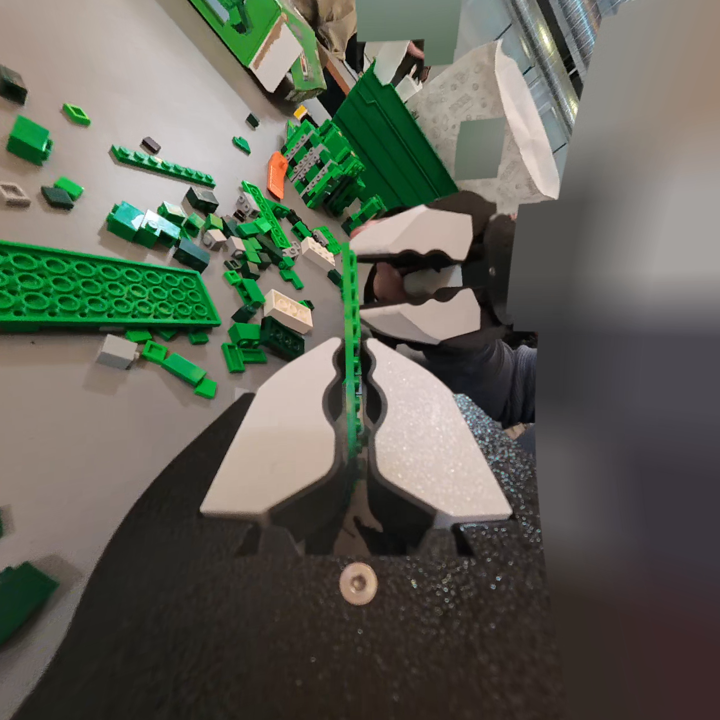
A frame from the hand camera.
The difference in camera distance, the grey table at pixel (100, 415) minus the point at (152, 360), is -2.2 cm.
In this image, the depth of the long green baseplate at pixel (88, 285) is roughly 11.9 cm.
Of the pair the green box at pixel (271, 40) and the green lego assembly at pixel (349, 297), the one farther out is the green box.
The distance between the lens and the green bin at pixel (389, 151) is 47.8 cm.
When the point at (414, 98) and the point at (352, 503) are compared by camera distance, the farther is the point at (414, 98).
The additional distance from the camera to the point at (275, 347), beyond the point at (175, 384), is 4.5 cm.
